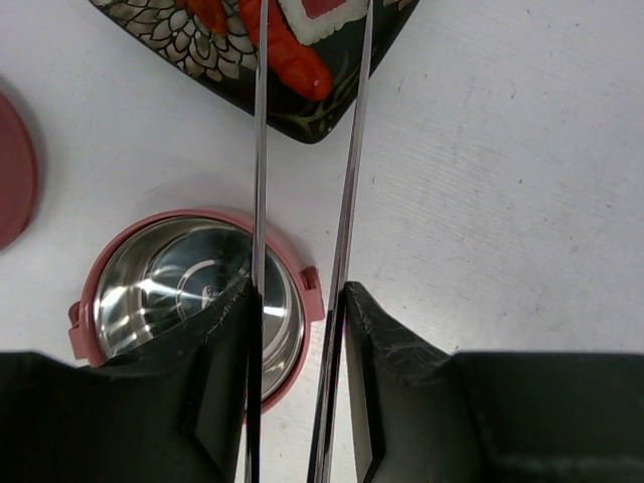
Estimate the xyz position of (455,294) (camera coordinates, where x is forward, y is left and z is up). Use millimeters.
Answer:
(309, -111, -39)

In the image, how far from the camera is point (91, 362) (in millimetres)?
248

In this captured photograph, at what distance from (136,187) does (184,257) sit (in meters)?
0.065

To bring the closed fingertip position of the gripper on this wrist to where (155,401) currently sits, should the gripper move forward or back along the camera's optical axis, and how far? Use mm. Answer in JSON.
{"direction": "back", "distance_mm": 93}

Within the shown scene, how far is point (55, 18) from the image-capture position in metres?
0.283

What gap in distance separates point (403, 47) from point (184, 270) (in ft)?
0.752

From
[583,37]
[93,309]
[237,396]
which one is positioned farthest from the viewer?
[583,37]

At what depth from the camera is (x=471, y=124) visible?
293mm

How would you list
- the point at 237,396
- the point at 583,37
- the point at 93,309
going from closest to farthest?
1. the point at 237,396
2. the point at 93,309
3. the point at 583,37

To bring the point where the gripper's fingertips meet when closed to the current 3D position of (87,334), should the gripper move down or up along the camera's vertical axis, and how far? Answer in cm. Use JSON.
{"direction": "down", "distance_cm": 3.9}

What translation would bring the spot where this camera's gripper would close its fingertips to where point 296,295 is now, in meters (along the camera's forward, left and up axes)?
(0.104, 0.006, -0.015)

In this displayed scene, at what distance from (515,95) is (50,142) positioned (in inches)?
13.75

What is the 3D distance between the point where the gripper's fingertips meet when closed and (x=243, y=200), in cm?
16.5

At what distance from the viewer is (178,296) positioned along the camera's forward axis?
0.294m

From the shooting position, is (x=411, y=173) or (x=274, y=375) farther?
(x=411, y=173)

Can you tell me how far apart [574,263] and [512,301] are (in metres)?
0.056

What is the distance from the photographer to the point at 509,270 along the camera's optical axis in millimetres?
307

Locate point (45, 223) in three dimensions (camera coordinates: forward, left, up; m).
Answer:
(0.301, 0.207, 0.016)

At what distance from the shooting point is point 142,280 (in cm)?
27.2

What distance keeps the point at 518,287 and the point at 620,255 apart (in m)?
0.083

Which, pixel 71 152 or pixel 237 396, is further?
pixel 71 152

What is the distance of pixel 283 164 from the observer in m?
0.296

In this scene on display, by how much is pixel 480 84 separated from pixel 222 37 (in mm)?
189

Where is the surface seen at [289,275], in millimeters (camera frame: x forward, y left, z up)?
(249, 16, -19)

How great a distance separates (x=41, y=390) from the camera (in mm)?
38

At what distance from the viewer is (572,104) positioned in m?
0.292
